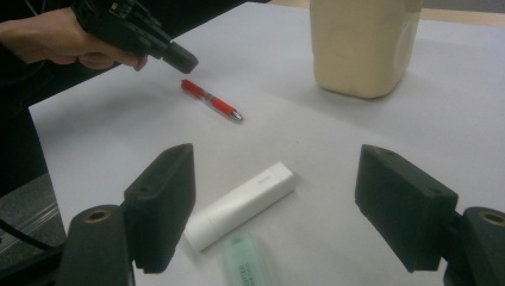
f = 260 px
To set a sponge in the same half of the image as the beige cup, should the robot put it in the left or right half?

right

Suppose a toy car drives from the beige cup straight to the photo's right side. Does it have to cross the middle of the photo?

no

